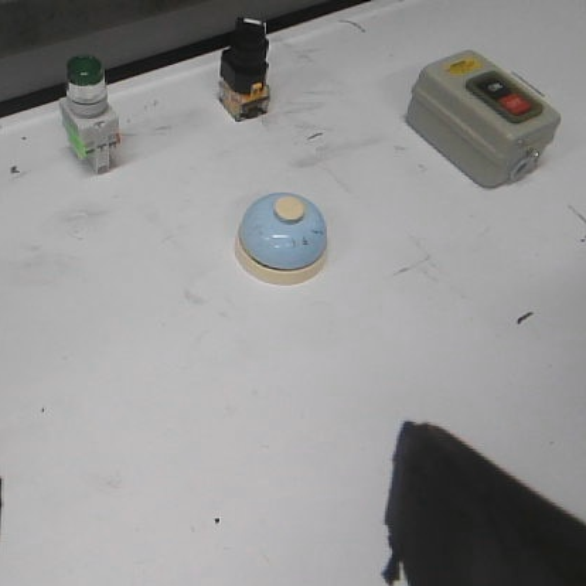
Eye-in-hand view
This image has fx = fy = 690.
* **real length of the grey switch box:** 11 centimeters
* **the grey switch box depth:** 50 centimeters
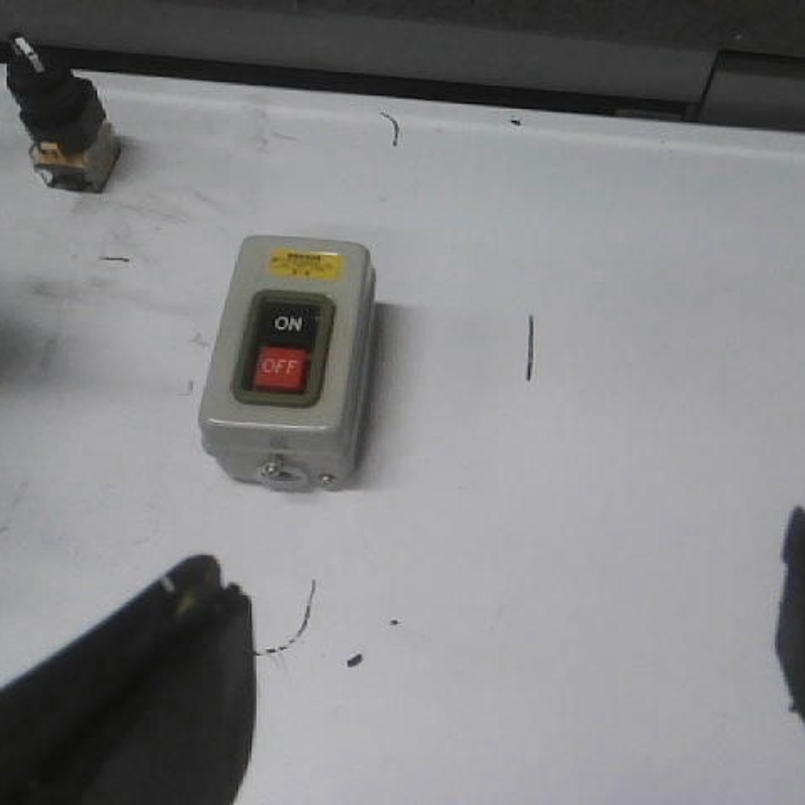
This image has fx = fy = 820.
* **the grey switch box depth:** 32 centimeters
